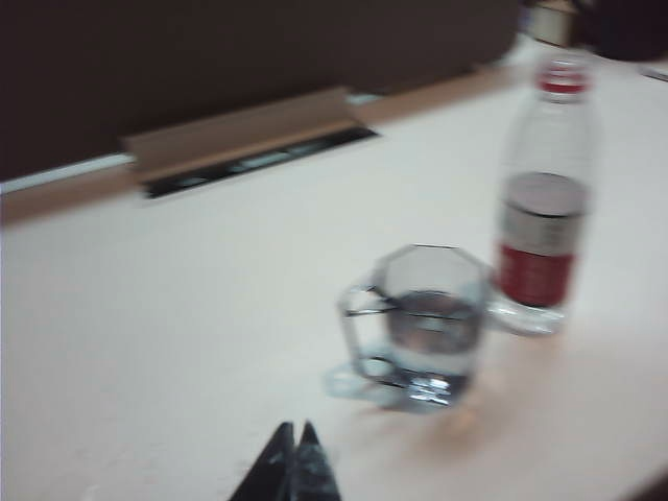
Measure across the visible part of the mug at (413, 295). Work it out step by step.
Real span ≈ 11.2 cm
Endpoints: (397, 386), (423, 245)
Apparent span = √((423 − 397)² + (386 − 245)²) = 143 px
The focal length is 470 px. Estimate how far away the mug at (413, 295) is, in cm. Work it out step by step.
Depth = focal length × real span ÷ apparent span = 470 × 11.2 ÷ 143 = 36.8 cm
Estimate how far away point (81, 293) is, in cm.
50.5
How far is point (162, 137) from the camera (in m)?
0.710
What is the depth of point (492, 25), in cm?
92.7
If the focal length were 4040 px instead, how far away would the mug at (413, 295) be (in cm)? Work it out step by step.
Depth = focal length × real span ÷ apparent span = 4040 × 11.2 ÷ 143 = 316.4 cm
